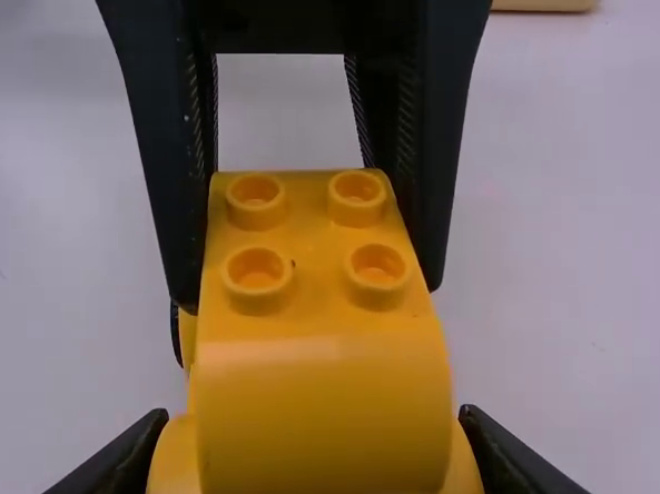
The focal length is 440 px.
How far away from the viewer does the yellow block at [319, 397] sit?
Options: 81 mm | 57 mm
57 mm
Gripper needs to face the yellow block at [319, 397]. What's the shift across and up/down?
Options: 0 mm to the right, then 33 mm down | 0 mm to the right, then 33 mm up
0 mm to the right, then 33 mm up
